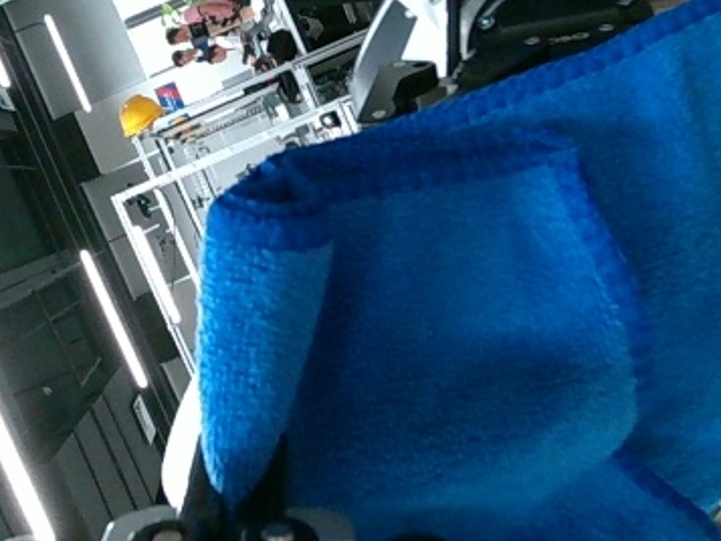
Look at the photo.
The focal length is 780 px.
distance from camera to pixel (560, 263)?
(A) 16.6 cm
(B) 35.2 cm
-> A
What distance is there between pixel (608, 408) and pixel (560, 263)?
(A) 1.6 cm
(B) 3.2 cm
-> B
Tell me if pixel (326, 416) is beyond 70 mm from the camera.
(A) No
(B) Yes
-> B
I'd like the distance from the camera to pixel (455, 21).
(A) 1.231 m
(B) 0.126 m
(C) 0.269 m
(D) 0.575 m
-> C
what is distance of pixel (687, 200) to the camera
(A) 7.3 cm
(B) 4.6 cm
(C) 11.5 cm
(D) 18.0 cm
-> D
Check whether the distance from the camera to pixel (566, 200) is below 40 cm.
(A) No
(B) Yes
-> B
